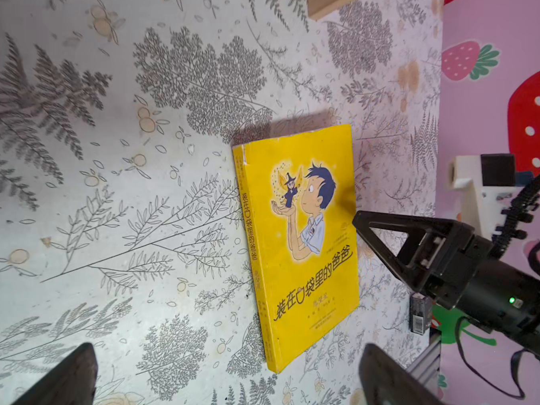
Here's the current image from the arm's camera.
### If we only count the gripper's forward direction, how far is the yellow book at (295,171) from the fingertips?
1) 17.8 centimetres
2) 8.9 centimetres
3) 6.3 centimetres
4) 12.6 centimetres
1) 17.8 centimetres

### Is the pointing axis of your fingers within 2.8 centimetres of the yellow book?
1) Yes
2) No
2) No

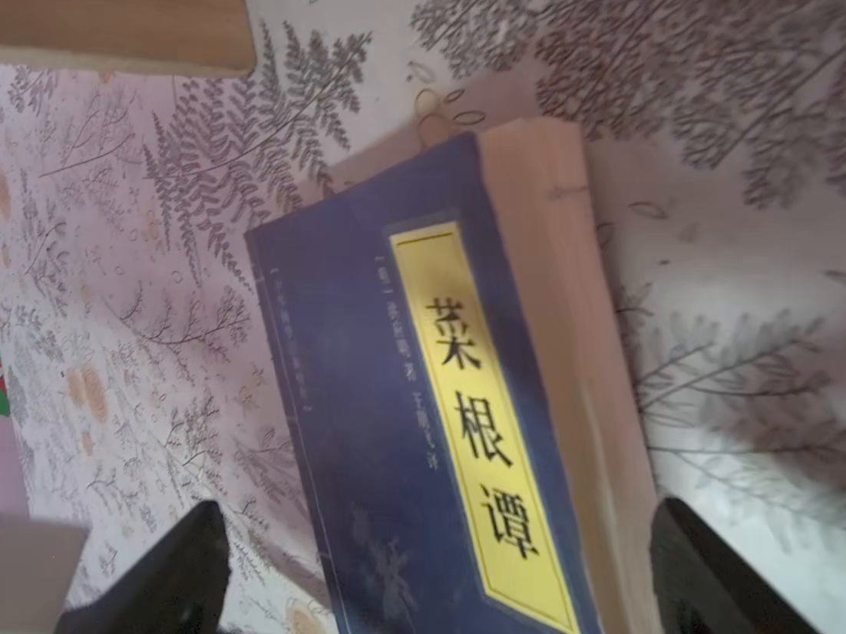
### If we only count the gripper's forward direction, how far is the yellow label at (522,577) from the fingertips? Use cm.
1.0 centimetres

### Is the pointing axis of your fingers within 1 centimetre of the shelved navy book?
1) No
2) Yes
1) No

